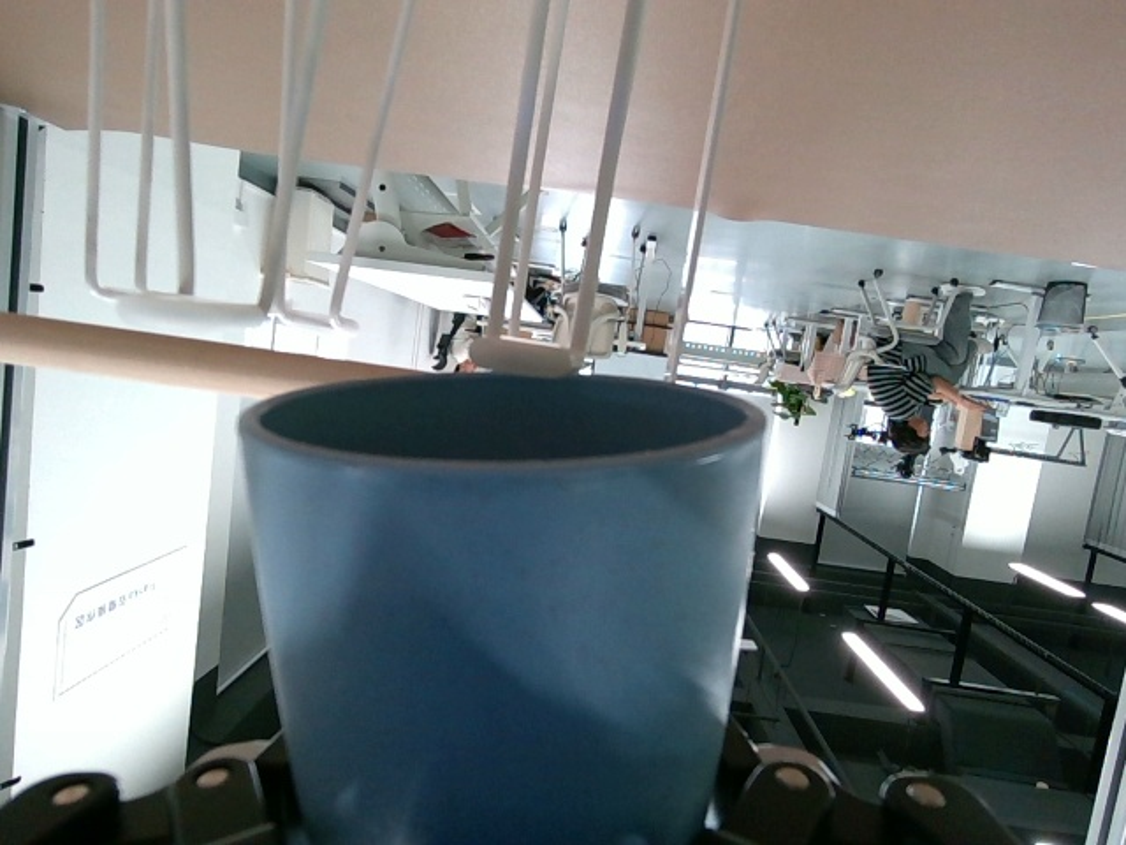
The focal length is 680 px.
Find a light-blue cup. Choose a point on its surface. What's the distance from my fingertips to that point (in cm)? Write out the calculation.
Where the fingertips would meet: at (525, 688), depth ≈ 16.4 cm
Light-blue cup: at (505, 562), depth ≈ 7.7 cm
Forward = object depth - fingertip depth = 7.7 - 16.4 = -8.7 cm
Right of the fingertips ≈ 0.3 cm
Down from the fingertips ≈ -4.7 cm
Total distance = √(forward² + right² + down²) = √((-8.7)² + 0.3² + (-4.7)²) = 9.9 cm
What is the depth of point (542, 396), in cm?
13.9
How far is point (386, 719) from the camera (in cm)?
8.4
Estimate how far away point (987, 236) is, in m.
0.576
